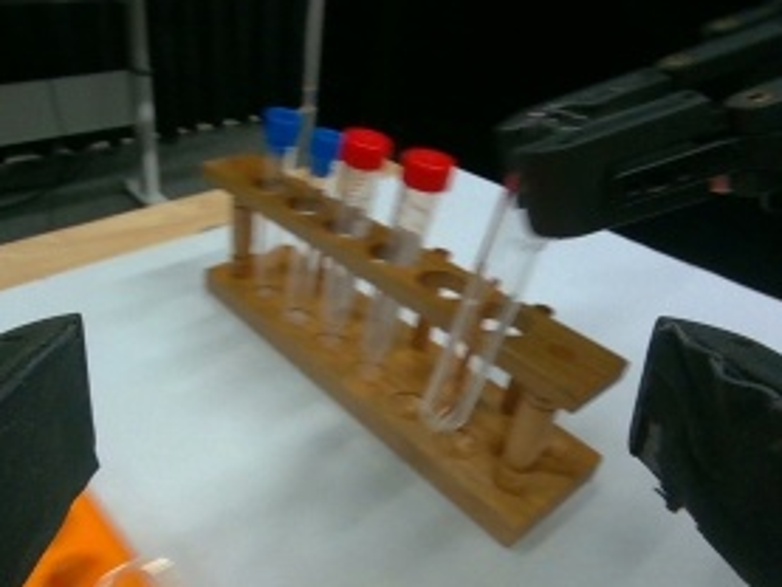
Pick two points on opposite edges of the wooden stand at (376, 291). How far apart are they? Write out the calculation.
Physical size ≈ 24.9 cm
Edge pixels: (223, 159), (588, 474)
Apparent size = √((588 − 223)² + (474 − 159)²) = 482 px
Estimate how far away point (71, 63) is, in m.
1.904
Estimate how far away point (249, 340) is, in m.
0.358
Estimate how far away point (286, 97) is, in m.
2.664
